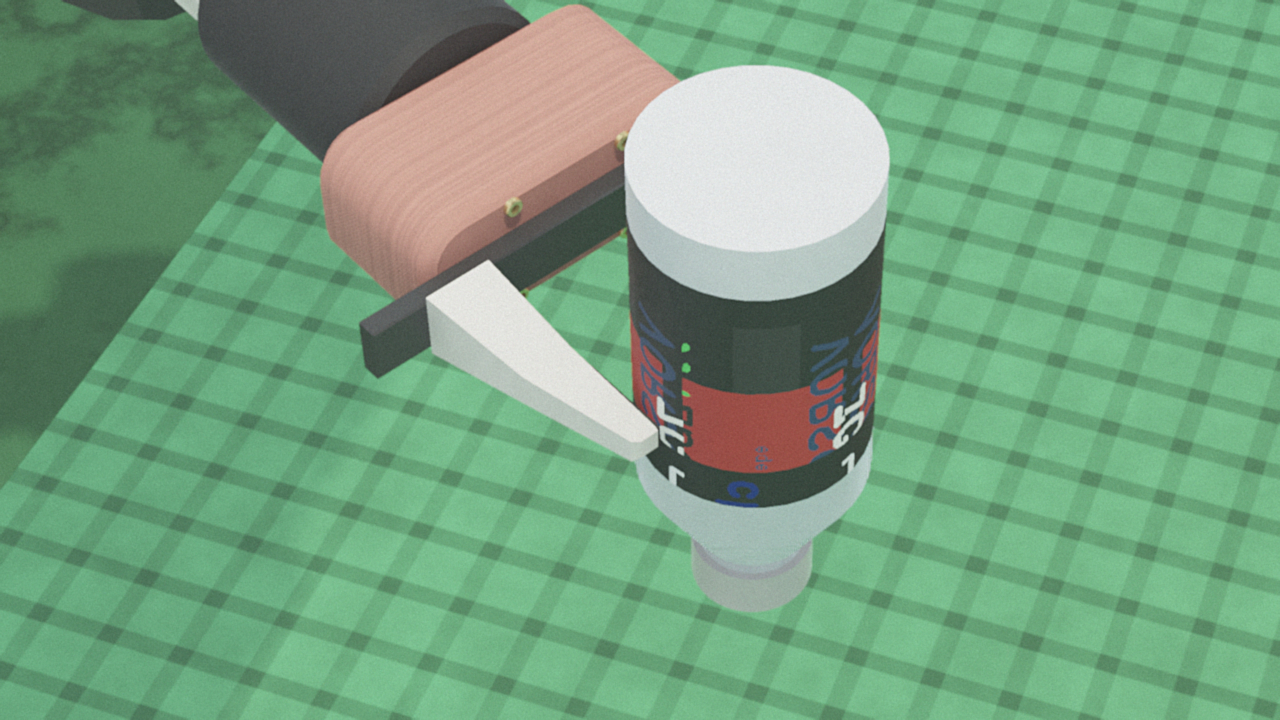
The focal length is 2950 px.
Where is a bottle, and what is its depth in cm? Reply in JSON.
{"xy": [755, 316], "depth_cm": 62.4}
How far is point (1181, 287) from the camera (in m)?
2.363
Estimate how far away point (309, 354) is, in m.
2.311
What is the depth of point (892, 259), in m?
2.387
